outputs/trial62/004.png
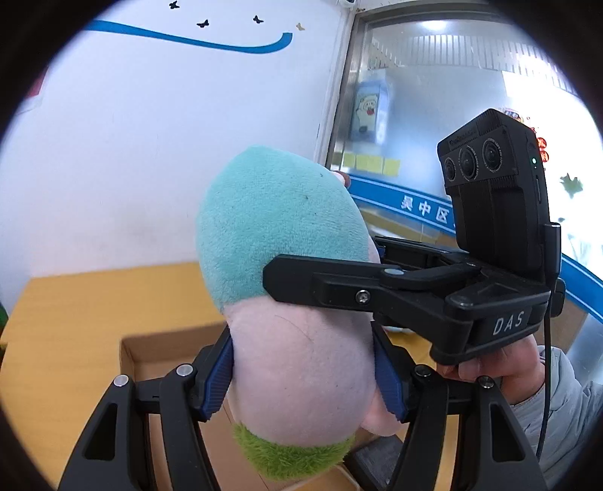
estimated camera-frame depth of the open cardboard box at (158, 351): 38.3 centimeters
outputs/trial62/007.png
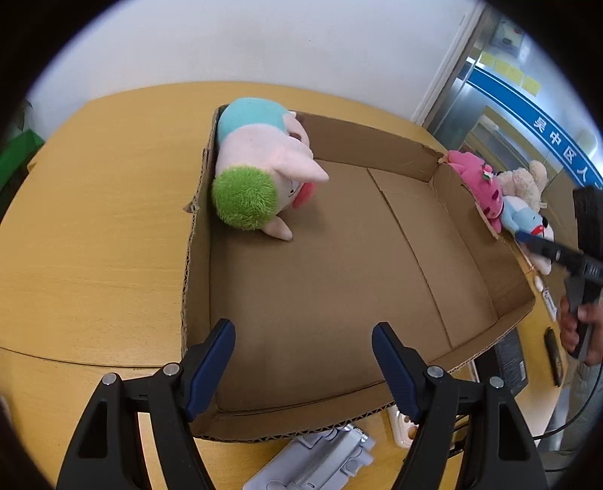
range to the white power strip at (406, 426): 16.3 centimeters
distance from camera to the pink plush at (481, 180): 40.0 centimeters
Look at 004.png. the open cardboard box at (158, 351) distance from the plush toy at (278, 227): 45.5 centimeters
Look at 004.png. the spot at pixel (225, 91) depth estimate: 66.0 centimeters
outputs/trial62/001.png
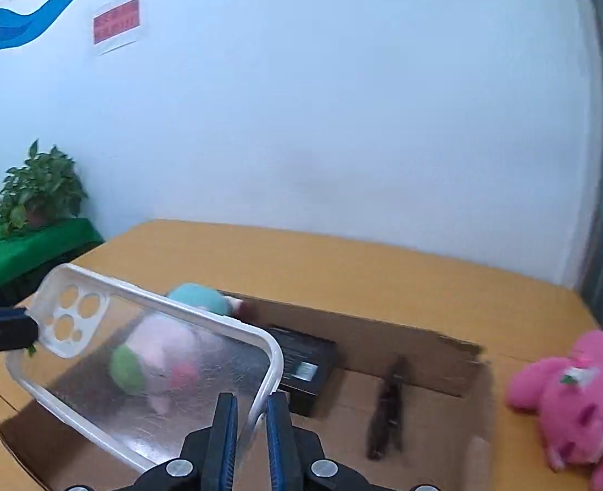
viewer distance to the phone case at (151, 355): 14.8 centimeters
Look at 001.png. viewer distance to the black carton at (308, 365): 37.9 centimeters
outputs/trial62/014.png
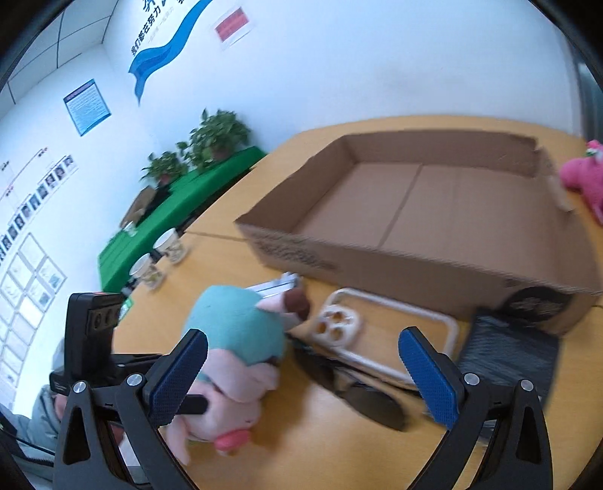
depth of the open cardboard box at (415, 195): 32.6 centimeters
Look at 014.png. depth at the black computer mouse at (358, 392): 16.7 centimeters
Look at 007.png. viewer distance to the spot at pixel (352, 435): 14.3 centimeters
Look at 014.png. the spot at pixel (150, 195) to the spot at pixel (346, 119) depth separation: 40.6 centimeters
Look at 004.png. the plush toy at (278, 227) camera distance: 9.0 centimeters
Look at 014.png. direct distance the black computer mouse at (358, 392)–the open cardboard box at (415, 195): 29.7 centimeters
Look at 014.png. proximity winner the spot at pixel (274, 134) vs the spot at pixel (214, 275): the spot at pixel (214, 275)
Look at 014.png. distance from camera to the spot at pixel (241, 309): 17.5 centimeters
